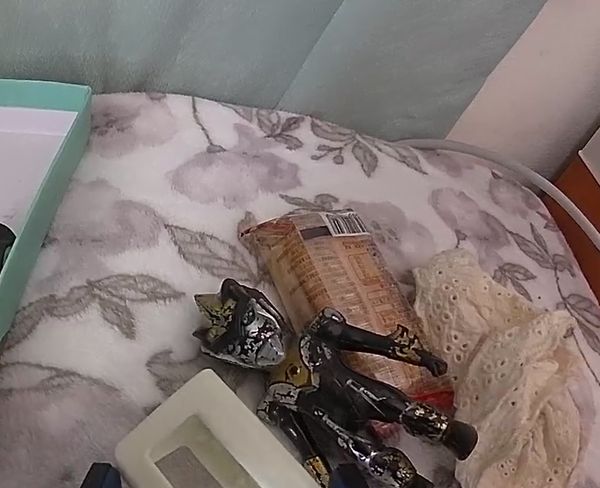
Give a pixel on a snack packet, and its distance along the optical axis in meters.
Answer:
(329, 273), 0.177 meters

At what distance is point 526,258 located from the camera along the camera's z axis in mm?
286

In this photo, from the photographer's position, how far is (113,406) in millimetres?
135

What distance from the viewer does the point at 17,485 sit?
0.106 m

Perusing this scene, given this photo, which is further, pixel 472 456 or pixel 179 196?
pixel 179 196

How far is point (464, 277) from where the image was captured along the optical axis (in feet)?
0.599

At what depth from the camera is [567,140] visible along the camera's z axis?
357mm

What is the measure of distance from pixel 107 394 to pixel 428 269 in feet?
0.435

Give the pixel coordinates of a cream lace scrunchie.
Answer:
(512, 394)

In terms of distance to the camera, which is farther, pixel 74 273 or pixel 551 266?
pixel 551 266

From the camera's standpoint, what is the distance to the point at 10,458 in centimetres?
11.1

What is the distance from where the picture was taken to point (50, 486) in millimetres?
110

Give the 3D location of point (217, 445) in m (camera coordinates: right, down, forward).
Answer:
(-0.019, 0.048, 0.103)

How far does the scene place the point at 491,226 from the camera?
29.2 cm

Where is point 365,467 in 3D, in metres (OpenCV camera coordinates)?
(0.022, 0.067, 0.131)

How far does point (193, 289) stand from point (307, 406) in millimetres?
69

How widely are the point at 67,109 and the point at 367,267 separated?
164mm

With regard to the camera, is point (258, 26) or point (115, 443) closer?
point (115, 443)
